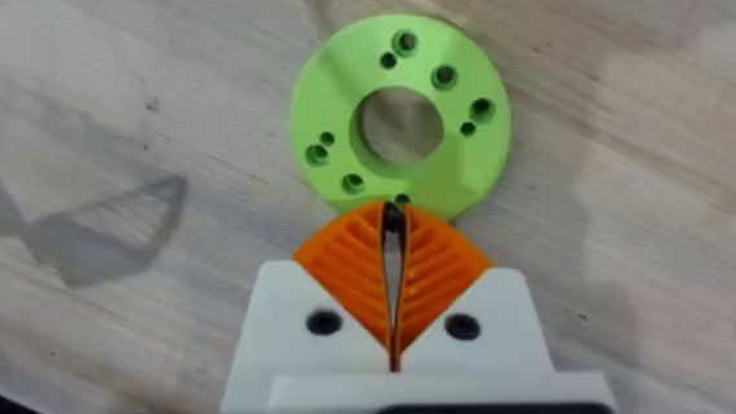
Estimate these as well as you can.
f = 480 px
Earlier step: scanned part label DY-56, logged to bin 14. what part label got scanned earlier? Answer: DY-56
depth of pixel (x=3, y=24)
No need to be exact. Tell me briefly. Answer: Measured from the camera, pixel (x=3, y=24) is 223 millimeters away.
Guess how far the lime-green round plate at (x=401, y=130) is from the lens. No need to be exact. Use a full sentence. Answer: Judging by eye, the lime-green round plate at (x=401, y=130) is 208 millimeters from the camera.
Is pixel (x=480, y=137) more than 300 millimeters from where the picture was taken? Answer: nope
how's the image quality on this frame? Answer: It's somewhat soft and blurry, but the main objects are still easy to make out.
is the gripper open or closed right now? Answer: It looks closed or very nearly so, with only a narrow gap between the fingers.
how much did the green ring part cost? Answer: Can't tell from a photo.
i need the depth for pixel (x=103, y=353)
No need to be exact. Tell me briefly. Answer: Pixel (x=103, y=353) has a depth from the camera of 304 millimeters.
